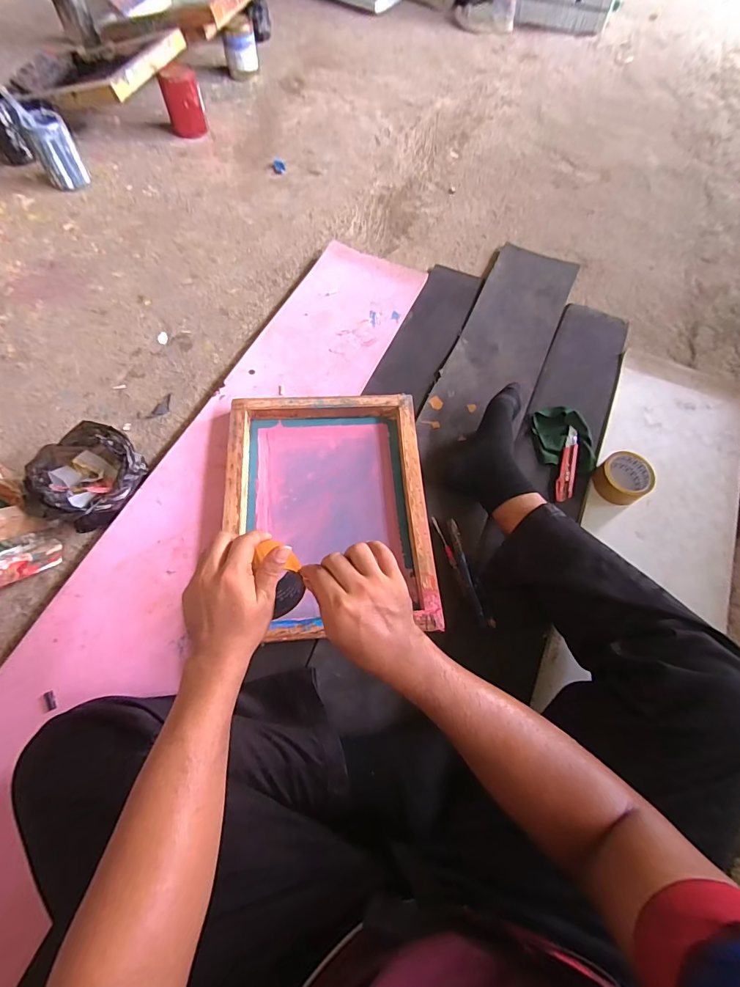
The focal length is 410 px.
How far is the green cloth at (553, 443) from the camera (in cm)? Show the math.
Edge pixels: (555, 406), (555, 466)
Actual size parallel to the image plane ~ 12.2 cm
Apparent size = 466 - 406 = 60 px
Distance = focal length * actual size / apparent size = 410 * 12.2 / 60 = 83.4 cm
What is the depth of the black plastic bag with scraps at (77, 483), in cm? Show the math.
Edge pixels: (118, 429), (47, 519)
Actual size parallel to the image plane ~ 19.8 cm
Apparent size = sqrt((118 - 47)**2 + (519 - 429)**2) = 115 px
Distance = focal length * actual size / apparent size = 410 * 19.8 / 115 = 70.6 cm
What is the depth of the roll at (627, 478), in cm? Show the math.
Edge pixels: (592, 478), (655, 478)
Actual size parallel to the image plane ~ 12.3 cm
Apparent size = 655 - 592 = 63 px
Distance = focal length * actual size / apparent size = 410 * 12.3 / 63 = 80.0 cm
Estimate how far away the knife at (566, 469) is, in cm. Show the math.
Edge pixels: (573, 427), (561, 503)
Actual size parallel to the image plane ~ 15.2 cm
Apparent size = sqrt((573 - 561)**2 + (503 - 427)**2) = 77 px
Distance = focal length * actual size / apparent size = 410 * 15.2 / 77 = 80.9 cm
